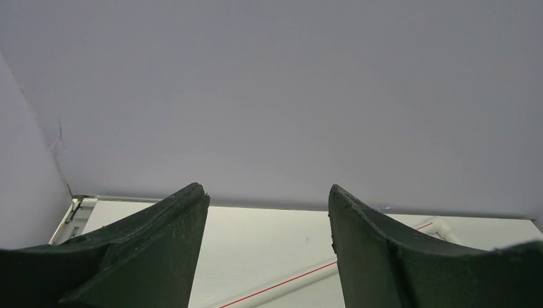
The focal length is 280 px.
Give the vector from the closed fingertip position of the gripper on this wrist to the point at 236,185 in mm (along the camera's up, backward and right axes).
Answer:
(-42, -436, -77)

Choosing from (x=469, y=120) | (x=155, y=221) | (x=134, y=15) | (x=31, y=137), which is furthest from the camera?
(x=469, y=120)

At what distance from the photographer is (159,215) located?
0.097 meters

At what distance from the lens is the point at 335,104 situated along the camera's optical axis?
18.51 inches

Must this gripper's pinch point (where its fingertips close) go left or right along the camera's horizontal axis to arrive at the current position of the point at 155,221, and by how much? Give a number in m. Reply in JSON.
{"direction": "left", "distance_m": 0.035}

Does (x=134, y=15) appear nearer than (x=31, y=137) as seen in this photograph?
Yes

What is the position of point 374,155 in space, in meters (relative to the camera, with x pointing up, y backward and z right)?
(0.004, -0.558, 0.200)

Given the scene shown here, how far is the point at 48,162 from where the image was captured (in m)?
0.492

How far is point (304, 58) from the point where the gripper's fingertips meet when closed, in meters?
0.313

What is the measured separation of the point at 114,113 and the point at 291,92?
0.292 metres

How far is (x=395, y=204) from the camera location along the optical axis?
0.671 m

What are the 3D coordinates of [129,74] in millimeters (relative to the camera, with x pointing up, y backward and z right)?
(124, -410, -217)

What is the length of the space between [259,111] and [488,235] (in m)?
0.656

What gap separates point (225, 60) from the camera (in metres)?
0.407

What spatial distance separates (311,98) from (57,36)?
36.9cm

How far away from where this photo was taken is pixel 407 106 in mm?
483

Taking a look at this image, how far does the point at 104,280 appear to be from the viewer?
0.063 meters

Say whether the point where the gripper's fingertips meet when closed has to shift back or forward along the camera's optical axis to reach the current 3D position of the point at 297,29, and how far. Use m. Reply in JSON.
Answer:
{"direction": "forward", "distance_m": 0.235}

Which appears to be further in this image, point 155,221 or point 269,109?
point 269,109

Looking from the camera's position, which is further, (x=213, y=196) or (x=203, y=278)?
(x=213, y=196)

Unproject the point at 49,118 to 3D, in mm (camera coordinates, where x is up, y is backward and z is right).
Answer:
(64, -451, -371)

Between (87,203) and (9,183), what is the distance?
0.566 ft

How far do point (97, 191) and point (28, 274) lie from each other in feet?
2.036

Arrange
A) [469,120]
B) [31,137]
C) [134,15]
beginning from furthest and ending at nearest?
[469,120]
[31,137]
[134,15]

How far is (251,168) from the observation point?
0.558 m

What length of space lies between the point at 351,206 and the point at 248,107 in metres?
0.378

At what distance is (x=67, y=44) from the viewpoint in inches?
14.80
